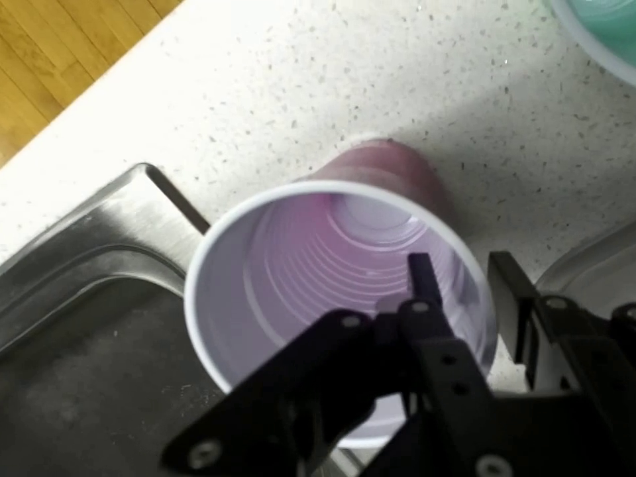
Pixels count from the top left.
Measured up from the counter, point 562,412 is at 6 inches.
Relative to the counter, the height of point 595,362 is 6 inches.
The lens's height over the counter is 9 inches.
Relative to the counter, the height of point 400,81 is 0 inches.
